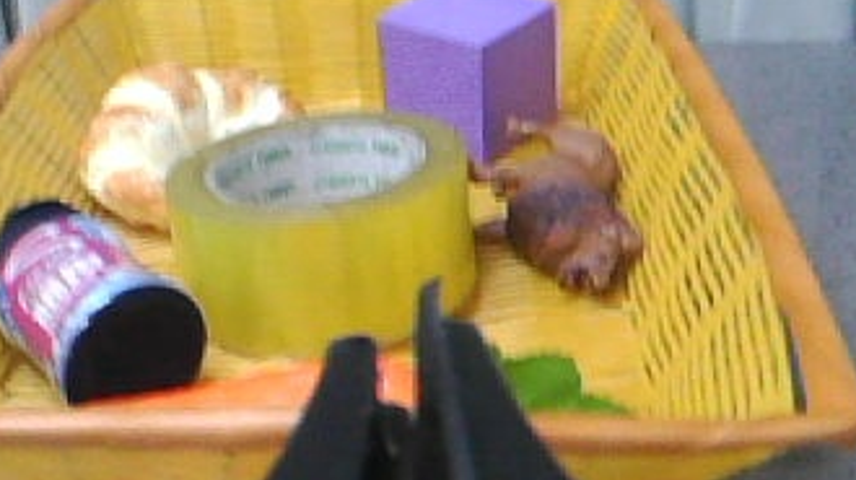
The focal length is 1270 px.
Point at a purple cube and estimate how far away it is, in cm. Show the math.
Position in the image: (470, 50)
Edge pixels: (385, 71), (556, 71)
Apparent size = 556 − 385 = 171 px
Real size ≈ 7.9 cm
Distance = focal length × real size / apparent size = 1270 × 7.9 / 171 = 58.7 cm
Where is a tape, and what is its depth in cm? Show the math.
Position in the image: (315, 224)
Edge pixels: (175, 248), (469, 220)
Apparent size = √((469 − 175)² + (248 − 220)²) = 295 px
Real size ≈ 10.2 cm
Distance = focal length × real size / apparent size = 1270 × 10.2 / 295 = 43.9 cm
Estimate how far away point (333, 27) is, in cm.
65.0
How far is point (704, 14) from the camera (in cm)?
80.1
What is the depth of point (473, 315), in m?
0.461
